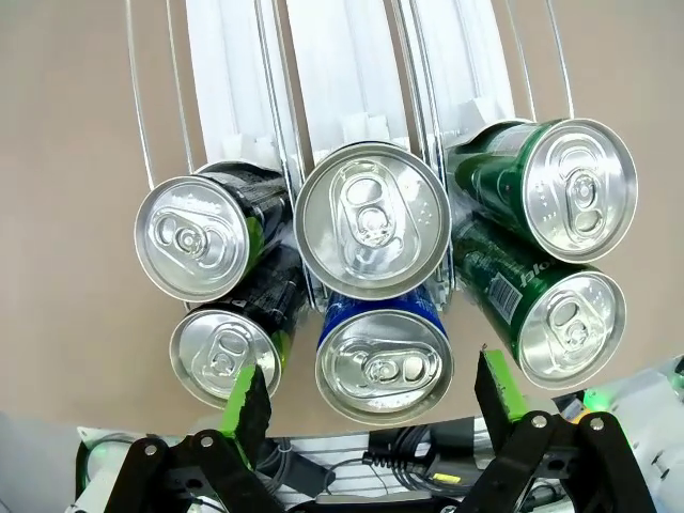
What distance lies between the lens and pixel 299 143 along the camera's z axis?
0.241 metres

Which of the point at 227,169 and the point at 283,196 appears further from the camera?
the point at 283,196

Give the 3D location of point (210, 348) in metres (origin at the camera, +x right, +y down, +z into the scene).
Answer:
(-0.057, 0.038, 0.159)

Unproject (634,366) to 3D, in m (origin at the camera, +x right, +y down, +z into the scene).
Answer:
(0.282, 0.101, 0.287)

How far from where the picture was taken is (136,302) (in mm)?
297

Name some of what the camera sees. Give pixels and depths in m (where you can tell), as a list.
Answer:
- black cans (198, 236): 0.145 m
- blue can (384, 367): 0.137 m
- green cans (577, 189): 0.115 m
- wire divider (279, 96)
- rack (342, 63): 0.231 m

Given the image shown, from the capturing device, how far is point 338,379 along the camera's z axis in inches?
5.54

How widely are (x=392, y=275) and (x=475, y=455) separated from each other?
1.527 feet

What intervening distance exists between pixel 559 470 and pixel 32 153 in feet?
1.381

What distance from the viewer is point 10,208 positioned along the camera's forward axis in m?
0.281

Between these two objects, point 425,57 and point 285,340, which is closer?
point 285,340

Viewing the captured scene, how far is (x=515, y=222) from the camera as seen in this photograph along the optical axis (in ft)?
0.444

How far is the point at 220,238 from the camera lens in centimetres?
14.6

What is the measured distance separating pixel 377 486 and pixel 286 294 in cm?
45.7

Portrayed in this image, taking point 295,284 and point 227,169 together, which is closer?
point 227,169

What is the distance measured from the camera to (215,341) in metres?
0.158

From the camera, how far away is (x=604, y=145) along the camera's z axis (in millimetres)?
112
